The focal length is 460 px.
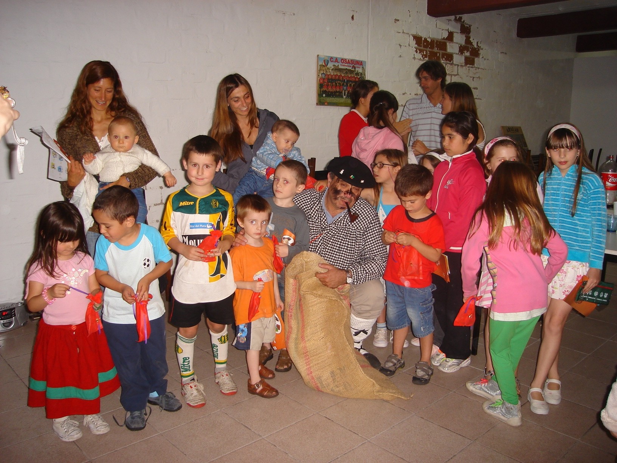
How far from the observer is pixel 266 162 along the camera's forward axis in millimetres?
3064

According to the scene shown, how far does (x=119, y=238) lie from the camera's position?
2.21 metres

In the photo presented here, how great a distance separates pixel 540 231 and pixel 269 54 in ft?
10.5

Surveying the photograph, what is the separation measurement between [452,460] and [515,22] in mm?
7869

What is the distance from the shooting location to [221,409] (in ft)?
8.17

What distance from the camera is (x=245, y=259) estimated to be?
2.54 meters

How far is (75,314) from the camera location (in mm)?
2180

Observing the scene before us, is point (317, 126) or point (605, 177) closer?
point (605, 177)

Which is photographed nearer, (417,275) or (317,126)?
(417,275)

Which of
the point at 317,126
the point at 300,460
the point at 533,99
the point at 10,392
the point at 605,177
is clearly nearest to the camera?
the point at 300,460

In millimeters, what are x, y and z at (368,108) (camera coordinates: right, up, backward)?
(549, 1121, -4152)

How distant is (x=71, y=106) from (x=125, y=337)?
4.93ft

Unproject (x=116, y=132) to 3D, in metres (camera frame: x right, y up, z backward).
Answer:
(-1.11, 0.57, -2.65)

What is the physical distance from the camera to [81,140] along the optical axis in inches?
107

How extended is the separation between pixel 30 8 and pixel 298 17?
2.43 meters

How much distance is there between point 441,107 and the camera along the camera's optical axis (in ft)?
14.4

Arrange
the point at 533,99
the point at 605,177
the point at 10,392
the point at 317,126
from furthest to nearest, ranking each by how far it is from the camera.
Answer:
1. the point at 533,99
2. the point at 317,126
3. the point at 605,177
4. the point at 10,392

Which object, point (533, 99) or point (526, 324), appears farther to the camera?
point (533, 99)

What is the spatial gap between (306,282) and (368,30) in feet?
12.9

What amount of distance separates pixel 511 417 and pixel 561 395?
0.50m

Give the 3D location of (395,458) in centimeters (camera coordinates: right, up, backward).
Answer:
(40, -104, -209)

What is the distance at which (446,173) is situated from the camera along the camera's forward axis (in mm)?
2842

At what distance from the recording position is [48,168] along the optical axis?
2490 millimetres
